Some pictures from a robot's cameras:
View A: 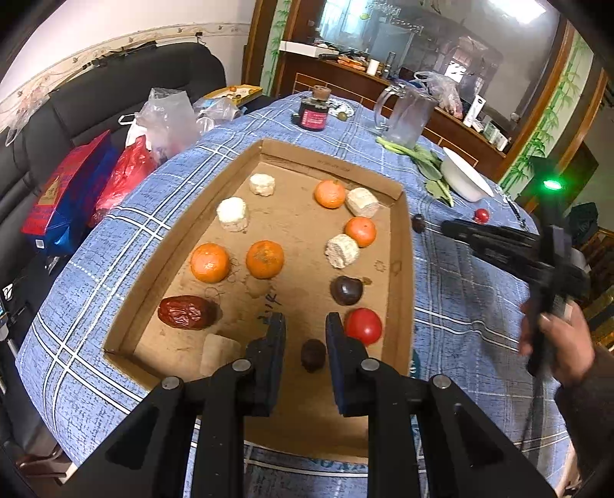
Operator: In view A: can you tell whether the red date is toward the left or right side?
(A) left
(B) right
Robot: A
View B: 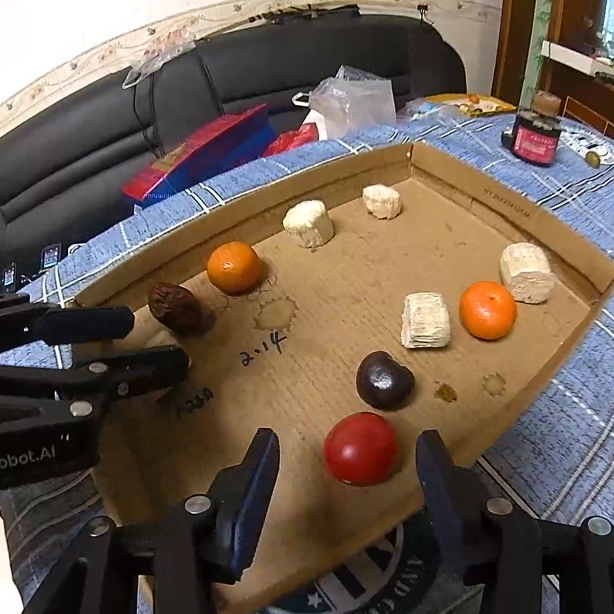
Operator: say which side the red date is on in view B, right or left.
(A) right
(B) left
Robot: B
